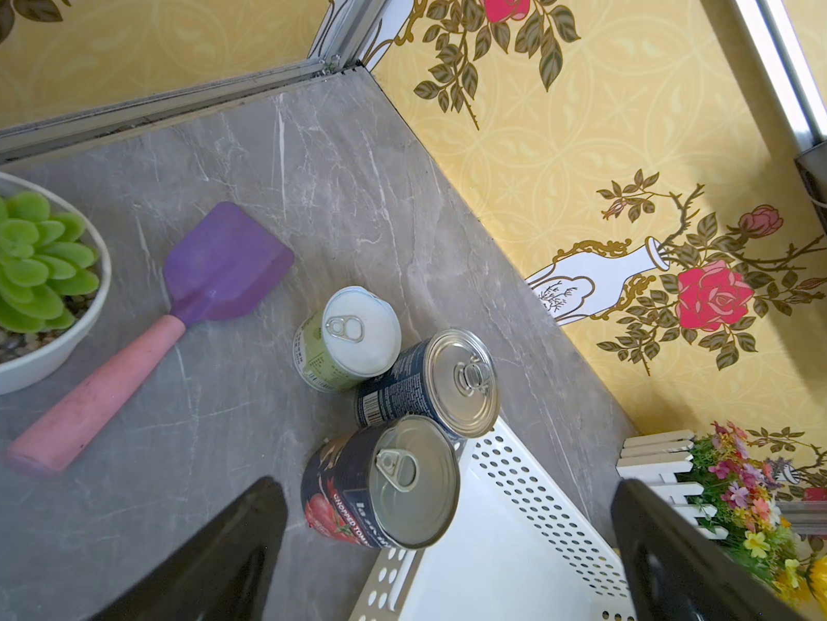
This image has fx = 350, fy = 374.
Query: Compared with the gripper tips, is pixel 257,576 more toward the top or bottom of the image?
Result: bottom
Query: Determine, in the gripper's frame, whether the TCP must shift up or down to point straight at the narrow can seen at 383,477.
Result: down
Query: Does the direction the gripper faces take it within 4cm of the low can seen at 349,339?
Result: no
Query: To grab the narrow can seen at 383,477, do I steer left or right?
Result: left
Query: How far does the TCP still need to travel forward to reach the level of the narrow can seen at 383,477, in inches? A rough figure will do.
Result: 3in
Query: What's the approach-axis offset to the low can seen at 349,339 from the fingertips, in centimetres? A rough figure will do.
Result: 18cm
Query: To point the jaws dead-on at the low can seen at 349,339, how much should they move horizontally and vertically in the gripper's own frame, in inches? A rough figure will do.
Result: left by 3in / down by 3in
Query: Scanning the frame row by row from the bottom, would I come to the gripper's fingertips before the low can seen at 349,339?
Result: yes
